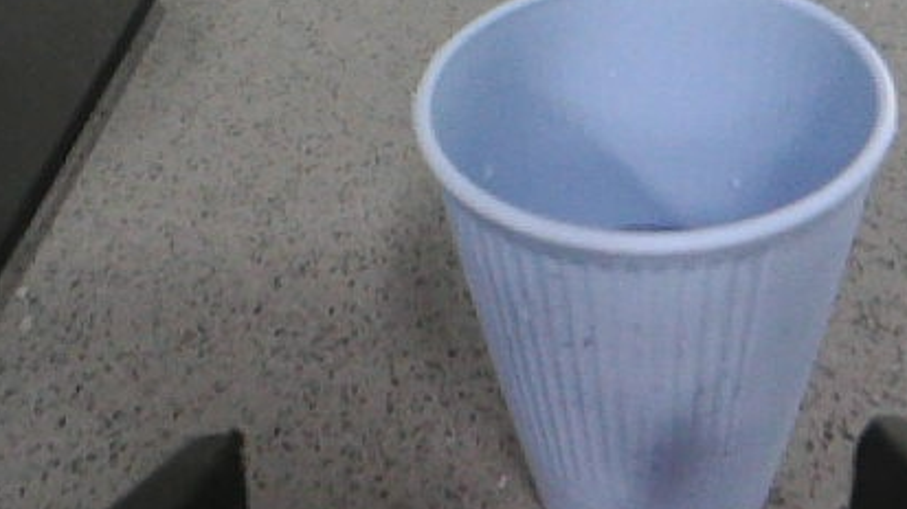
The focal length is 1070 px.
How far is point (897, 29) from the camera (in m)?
0.39
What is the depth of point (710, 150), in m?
0.23
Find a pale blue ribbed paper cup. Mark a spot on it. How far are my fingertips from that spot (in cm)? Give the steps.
Where the fingertips would meet: at (563, 503), depth ≈ 11.7 cm
Pale blue ribbed paper cup: at (653, 145), depth ≈ 23.6 cm
Ahead = object depth - fingertip depth = 23.6 - 11.7 = 11.9 cm
Right of the fingertips ≈ 2.0 cm
Down from the fingertips ≈ -4.6 cm
Straight-line distance = sqrt(ahead^2 + right^2 + down^2) = sqrt(11.9^2 + 2.0^2 + (-4.6)^2) = 12.9 cm
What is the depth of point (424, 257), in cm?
30.8
